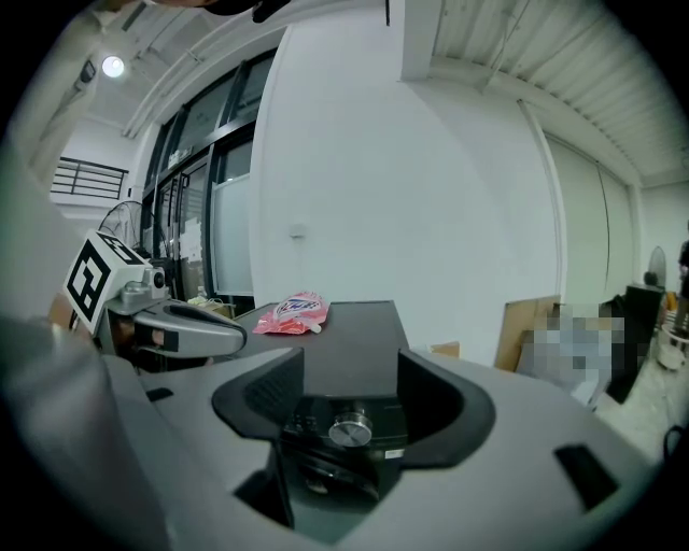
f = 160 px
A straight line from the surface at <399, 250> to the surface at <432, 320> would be 47.3 centimetres long.
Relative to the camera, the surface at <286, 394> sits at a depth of 7.0 centimetres.
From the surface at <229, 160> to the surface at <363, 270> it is 208.9 centimetres.
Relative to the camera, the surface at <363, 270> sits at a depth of 94.5 centimetres.
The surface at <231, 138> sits 133.9 centimetres from the camera.
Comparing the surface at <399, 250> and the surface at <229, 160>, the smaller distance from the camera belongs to the surface at <399, 250>.
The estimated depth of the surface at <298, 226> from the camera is 98.4 centimetres.
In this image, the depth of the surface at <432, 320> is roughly 90.6 centimetres.
